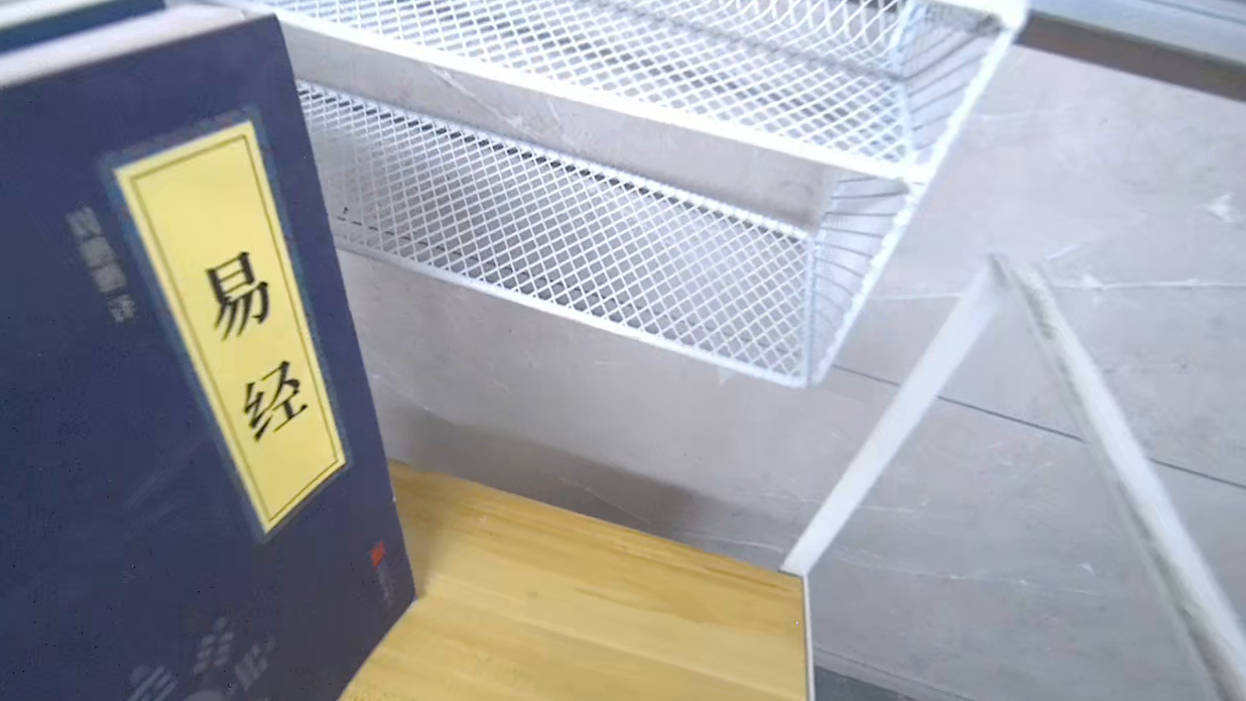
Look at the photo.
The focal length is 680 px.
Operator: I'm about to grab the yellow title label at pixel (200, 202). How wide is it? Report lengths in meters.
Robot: 0.028 m
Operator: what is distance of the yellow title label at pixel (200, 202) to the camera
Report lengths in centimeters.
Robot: 13.8 cm
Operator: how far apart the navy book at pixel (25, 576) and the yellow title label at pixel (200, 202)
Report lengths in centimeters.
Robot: 7.5 cm
